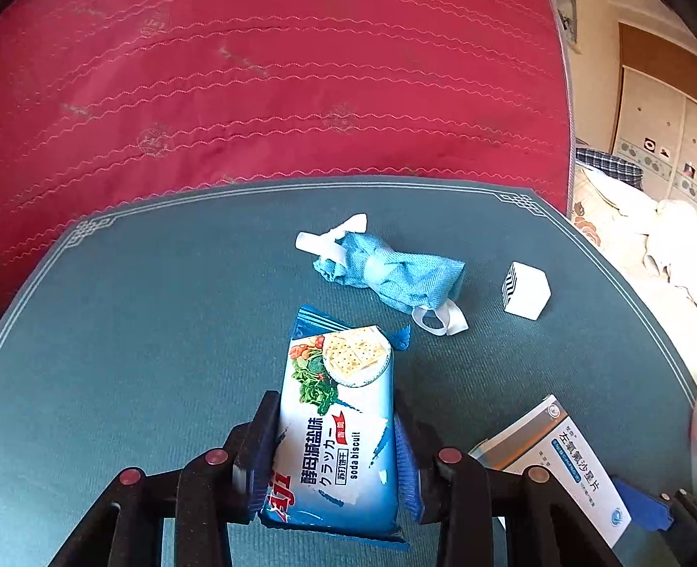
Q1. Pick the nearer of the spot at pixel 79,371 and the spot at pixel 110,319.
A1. the spot at pixel 79,371

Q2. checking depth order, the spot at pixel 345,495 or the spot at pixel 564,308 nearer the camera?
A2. the spot at pixel 345,495

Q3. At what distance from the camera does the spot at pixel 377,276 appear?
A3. 202 mm

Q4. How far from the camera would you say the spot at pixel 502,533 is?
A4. 95 mm

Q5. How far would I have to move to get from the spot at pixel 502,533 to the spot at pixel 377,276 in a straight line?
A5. 171 mm

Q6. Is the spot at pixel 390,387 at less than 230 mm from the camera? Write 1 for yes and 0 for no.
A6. 1

